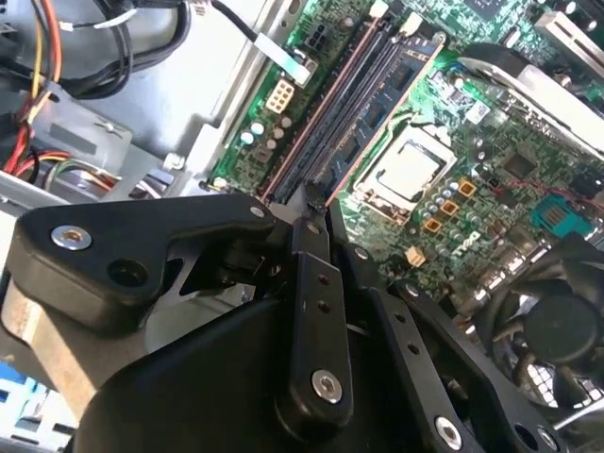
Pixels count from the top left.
Is the processor socket seen at (x=406, y=170) nearer the camera than point (x=340, y=251), or is it the reverse? Format: JSON Answer: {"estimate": "point (x=340, y=251)"}
From the camera, how far is point (x=140, y=179), in inches? Format: JSON Answer: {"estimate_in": 9.4}
Nearer to camera: point (x=171, y=351), or point (x=23, y=40)? Format: JSON Answer: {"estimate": "point (x=171, y=351)"}
